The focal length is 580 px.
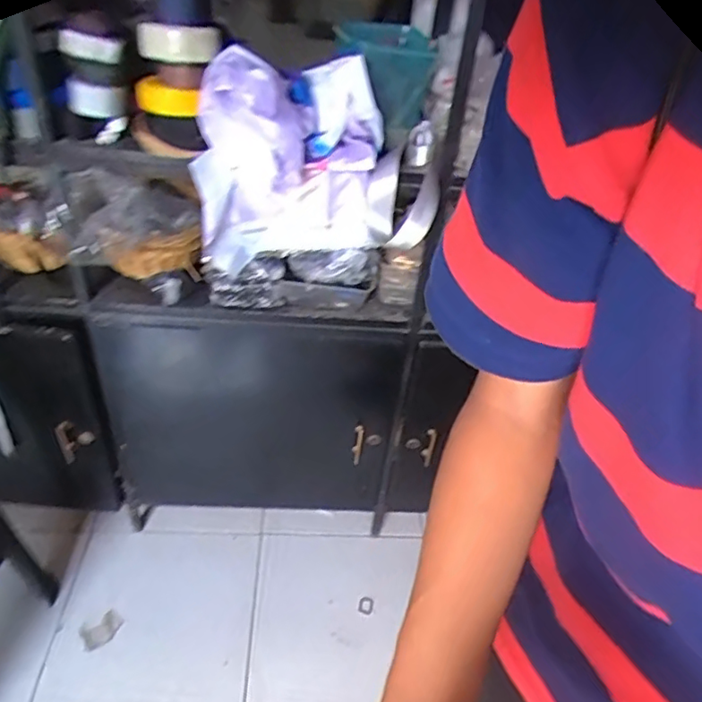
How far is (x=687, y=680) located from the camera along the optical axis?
351 mm

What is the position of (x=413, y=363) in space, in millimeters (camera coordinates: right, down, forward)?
(116, 24, 1091)

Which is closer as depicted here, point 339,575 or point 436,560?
point 436,560

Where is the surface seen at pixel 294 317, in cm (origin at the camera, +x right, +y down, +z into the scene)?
(-10.0, -5.9, 102.2)

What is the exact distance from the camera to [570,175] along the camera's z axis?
0.226 m

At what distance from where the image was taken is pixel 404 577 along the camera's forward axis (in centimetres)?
134.0

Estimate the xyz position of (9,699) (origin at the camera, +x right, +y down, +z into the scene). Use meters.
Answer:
(-0.619, 0.632, 1.058)

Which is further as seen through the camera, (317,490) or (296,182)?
(317,490)

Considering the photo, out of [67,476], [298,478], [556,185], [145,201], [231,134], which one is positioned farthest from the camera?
[298,478]

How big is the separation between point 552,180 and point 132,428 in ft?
3.590

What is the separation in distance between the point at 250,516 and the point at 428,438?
480mm

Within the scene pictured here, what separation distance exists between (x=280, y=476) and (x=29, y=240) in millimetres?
704

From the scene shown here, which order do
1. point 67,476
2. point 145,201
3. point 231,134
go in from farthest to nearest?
point 67,476 → point 145,201 → point 231,134

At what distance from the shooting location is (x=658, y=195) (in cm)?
20.6

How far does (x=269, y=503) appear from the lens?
134.6 cm

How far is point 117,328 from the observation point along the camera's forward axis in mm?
981

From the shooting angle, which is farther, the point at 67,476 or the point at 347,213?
the point at 67,476

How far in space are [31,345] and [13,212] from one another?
8.21 inches

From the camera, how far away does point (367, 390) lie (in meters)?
1.171

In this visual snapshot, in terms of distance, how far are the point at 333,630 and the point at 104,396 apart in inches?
26.78

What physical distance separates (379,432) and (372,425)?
23 mm

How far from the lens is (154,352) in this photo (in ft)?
3.524

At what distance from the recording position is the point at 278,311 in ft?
3.302
